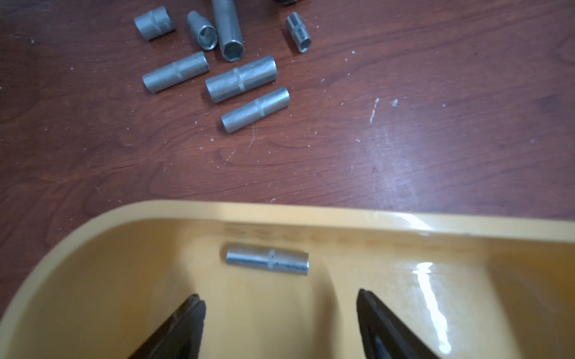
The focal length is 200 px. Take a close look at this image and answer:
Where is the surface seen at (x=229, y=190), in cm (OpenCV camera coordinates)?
(-3.6, 0.5, 13.3)

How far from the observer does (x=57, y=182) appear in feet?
0.477

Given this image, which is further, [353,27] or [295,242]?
[353,27]

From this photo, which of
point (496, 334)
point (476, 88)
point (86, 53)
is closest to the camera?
point (496, 334)

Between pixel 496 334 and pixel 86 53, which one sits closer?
pixel 496 334

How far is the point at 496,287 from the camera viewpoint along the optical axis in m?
0.108

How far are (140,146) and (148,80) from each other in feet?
0.148

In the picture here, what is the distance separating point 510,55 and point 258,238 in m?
0.201

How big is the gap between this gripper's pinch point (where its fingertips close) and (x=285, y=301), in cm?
2.6

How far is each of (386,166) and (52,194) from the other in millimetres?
233

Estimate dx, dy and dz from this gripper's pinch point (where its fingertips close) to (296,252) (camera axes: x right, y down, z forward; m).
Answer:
(0.007, -0.012, 0.023)

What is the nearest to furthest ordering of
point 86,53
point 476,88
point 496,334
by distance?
1. point 496,334
2. point 476,88
3. point 86,53

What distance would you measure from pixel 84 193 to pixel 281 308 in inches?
6.09

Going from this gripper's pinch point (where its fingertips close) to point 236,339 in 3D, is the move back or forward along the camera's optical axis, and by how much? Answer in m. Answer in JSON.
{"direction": "forward", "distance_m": 0.021}

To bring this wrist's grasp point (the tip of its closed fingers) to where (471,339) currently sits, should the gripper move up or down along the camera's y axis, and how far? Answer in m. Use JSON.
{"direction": "down", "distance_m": 0.026}

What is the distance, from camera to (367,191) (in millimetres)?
126

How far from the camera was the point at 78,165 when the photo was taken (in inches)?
5.76

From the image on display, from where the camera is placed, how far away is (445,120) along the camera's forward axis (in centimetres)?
13.1

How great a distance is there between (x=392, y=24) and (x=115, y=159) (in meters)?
0.220

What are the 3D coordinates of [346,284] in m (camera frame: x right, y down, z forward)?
(0.036, 0.055, 0.116)

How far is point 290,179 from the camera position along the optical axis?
5.18 inches

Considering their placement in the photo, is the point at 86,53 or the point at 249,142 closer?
the point at 249,142

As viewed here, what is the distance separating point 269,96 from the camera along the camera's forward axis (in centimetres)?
13.6

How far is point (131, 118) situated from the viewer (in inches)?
5.86

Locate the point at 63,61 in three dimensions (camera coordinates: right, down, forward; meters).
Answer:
(-0.178, -0.092, 0.162)

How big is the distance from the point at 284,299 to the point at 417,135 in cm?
12.6

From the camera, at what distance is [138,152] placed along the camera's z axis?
14.4 centimetres
